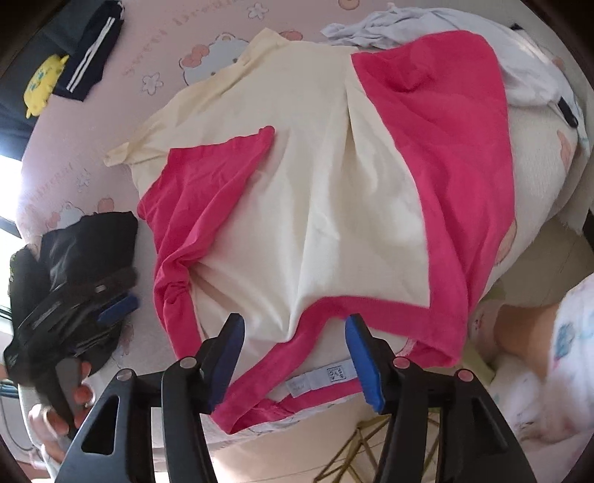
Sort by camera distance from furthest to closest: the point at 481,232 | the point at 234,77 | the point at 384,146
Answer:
the point at 234,77
the point at 384,146
the point at 481,232

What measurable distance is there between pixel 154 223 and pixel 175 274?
0.126 metres

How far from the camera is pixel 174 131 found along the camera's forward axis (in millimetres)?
354

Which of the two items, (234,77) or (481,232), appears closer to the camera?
(481,232)

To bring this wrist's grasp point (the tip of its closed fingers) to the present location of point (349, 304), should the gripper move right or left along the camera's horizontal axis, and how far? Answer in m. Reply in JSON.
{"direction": "right", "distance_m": 0.035}

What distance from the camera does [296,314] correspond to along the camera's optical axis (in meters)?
0.159

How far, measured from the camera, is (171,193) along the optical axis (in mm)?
286

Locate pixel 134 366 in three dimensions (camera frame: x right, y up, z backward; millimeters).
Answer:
(-246, -167, -256)

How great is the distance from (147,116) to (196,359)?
0.554m

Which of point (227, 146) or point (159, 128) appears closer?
point (227, 146)

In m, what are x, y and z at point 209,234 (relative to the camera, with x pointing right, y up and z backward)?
(-0.087, 0.022, -0.220)

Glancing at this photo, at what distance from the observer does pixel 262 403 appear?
152 millimetres

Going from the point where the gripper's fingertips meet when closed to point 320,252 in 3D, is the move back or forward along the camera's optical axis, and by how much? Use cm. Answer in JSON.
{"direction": "forward", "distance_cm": 3.3}

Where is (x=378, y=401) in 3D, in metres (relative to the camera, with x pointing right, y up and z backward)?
(0.029, -0.051, -0.065)

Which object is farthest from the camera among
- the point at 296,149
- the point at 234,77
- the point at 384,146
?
the point at 234,77

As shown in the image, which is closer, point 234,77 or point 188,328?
point 188,328

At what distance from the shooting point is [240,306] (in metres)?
0.187

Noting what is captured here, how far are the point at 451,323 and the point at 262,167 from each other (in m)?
0.228

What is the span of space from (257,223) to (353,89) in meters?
0.173

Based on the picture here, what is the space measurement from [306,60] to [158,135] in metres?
0.330

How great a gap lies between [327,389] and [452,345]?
92 millimetres

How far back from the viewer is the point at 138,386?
6.0 centimetres

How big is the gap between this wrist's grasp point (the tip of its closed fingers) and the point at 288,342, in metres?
0.041

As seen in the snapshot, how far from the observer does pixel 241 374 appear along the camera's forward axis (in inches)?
6.48

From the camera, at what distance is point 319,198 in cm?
18.6

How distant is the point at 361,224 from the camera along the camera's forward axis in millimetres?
163

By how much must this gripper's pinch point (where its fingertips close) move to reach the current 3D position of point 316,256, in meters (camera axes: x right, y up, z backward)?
(0.014, 0.036, -0.034)
